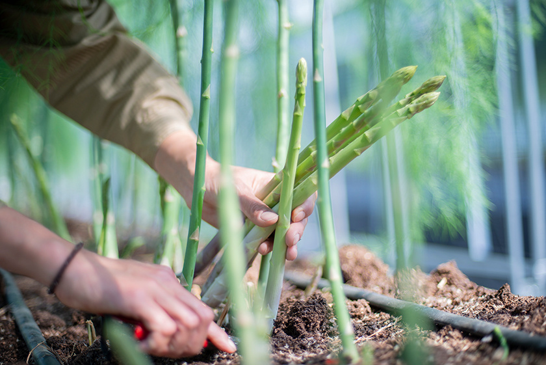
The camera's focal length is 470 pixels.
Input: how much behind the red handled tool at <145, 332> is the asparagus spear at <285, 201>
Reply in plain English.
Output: The asparagus spear at <285, 201> is farther by 112 mm.
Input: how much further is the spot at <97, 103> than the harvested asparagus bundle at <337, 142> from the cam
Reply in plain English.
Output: Looks like 196 mm.
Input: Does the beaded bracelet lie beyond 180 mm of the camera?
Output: Yes.
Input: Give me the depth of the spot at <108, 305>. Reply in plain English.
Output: It's 397 mm away.
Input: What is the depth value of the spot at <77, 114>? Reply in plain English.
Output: That's 719 mm.
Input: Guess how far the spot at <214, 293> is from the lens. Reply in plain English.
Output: That's 581 mm.
